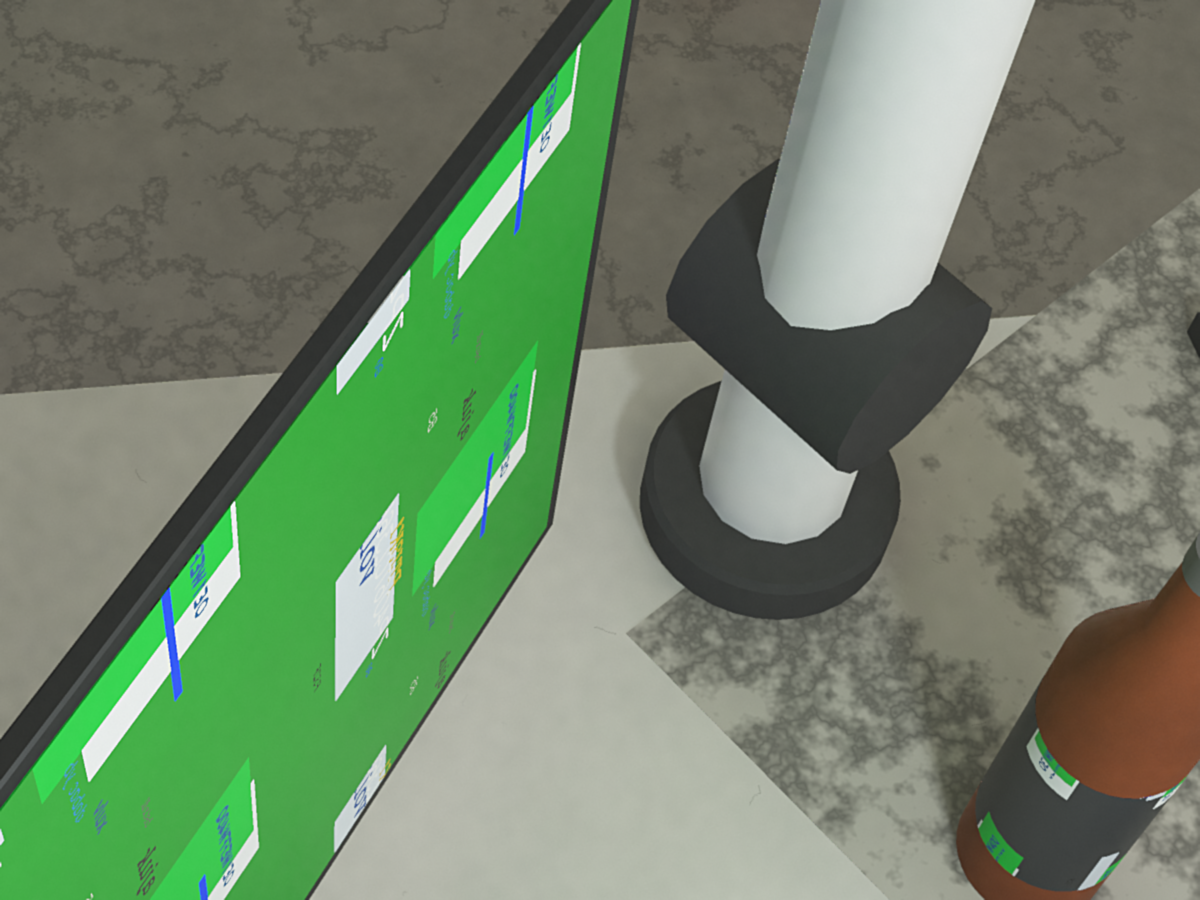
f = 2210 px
am i right that the point at (741, 27) is further from camera than the point at (564, 210)
(yes/no)
=> yes
Can you tell if the point at (754, 457) is closer to the camera than the point at (375, 174)? (yes/no)
=> yes
At what distance from the camera does the point at (526, 518) appear?
=> 964mm
What distance separates the point at (375, 174) from the point at (754, 457)?
=> 1385mm
Distance of the point at (564, 210) relative to the point at (741, 27)?
=> 1869mm
What is the depth value of the point at (1011, 362)?
=> 1284mm
